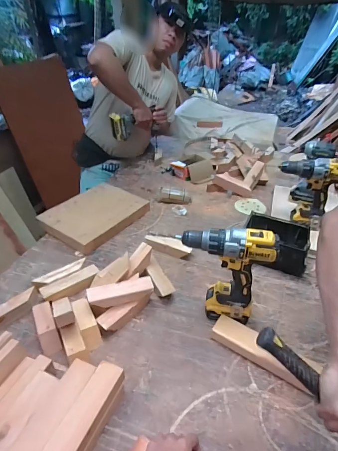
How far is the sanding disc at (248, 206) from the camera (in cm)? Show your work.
Edges: (234, 207), (266, 207)
Real size ≈ 12.9 cm
Size in the image = 266 − 234 = 32 px
Focal length ≈ 310 px
Distance = focal length × real size ÷ size in the image = 310 × 12.9 ÷ 32 = 125.0 cm
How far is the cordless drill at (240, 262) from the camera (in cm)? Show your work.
Edges: (180, 240), (279, 240)
Real size ≈ 23.2 cm
Size in the image = 279 − 180 = 99 px
Distance = focal length × real size ÷ size in the image = 310 × 23.2 ÷ 99 = 72.6 cm
